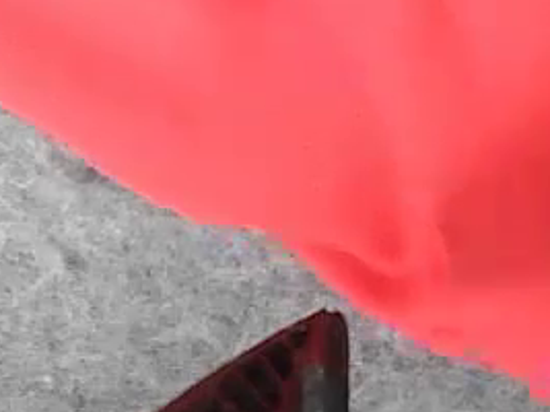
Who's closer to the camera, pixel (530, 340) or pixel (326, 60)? pixel (326, 60)
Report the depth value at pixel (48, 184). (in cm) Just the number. 19.5
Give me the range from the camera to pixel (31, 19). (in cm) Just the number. 16.7
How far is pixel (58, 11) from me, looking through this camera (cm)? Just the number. 16.2
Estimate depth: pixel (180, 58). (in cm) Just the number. 16.0
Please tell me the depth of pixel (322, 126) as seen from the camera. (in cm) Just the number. 16.2
